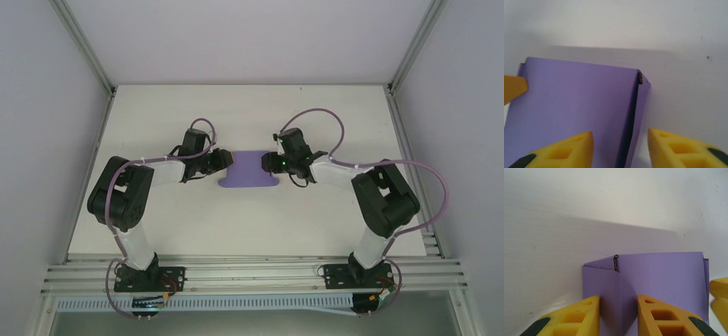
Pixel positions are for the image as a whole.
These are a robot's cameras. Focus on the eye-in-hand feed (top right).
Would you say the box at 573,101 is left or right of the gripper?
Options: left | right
left
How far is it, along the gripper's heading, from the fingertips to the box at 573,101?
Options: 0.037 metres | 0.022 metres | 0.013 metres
0.037 metres
